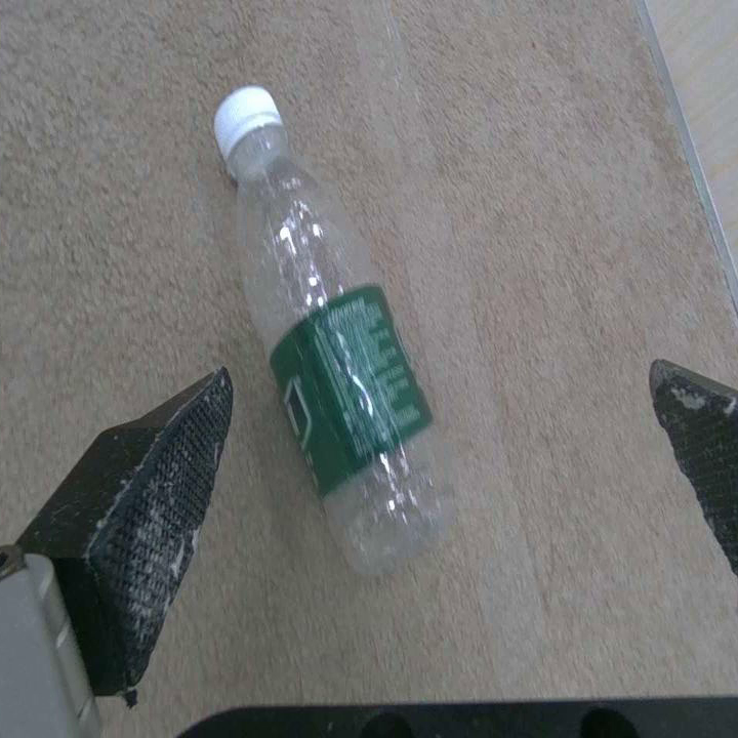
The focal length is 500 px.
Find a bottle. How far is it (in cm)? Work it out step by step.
Pixel: (359, 413)
Opposite edges: (266, 347), (385, 301)
Span in the image = sqrt((385 - 266)^2 + (347 - 301)^2) = 128 px
Actual span ≈ 5.5 cm
Distance from the camera = focal length * actual span / span in the image = 500 * 5.5 / 128 = 21.5 cm
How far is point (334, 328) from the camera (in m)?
0.204
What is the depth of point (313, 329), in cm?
20.5
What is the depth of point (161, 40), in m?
0.245
